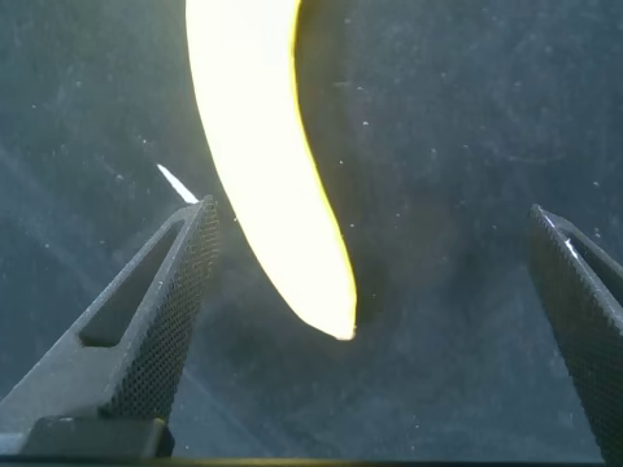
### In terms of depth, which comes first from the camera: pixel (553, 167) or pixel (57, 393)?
pixel (57, 393)

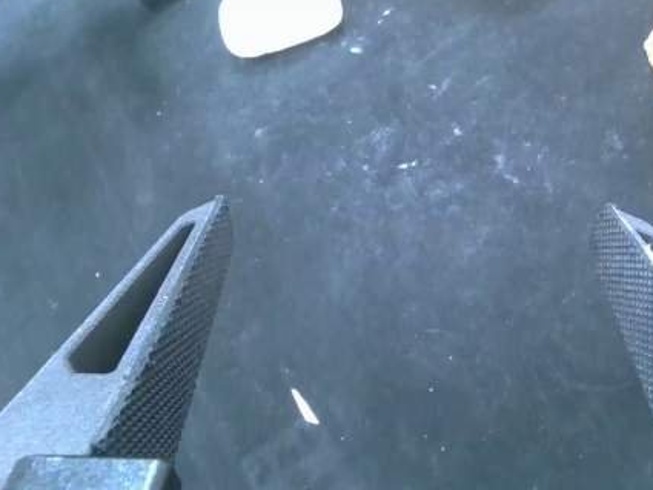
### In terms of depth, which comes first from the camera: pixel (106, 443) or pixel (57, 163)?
pixel (106, 443)

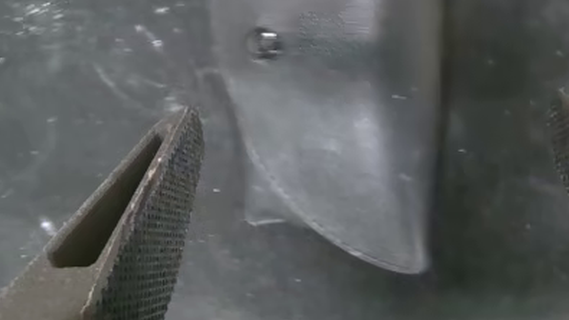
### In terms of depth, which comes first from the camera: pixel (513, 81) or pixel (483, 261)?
pixel (513, 81)

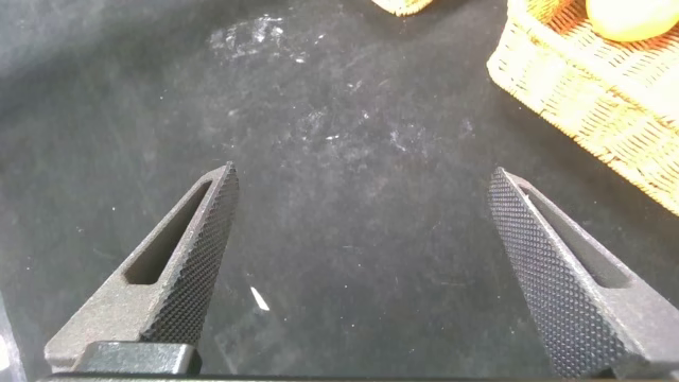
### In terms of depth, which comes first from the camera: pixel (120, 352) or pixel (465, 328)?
pixel (120, 352)

